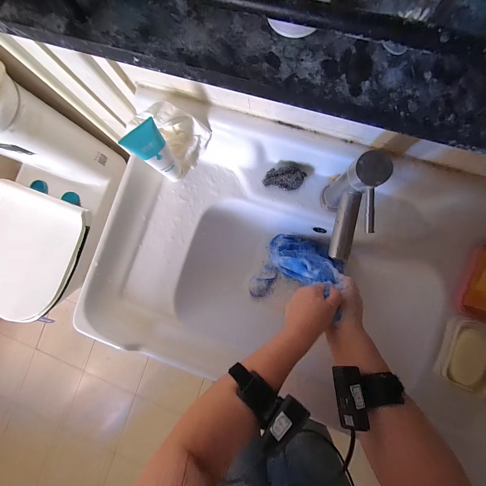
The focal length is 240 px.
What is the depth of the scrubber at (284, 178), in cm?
45.2
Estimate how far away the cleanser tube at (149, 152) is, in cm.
41.7
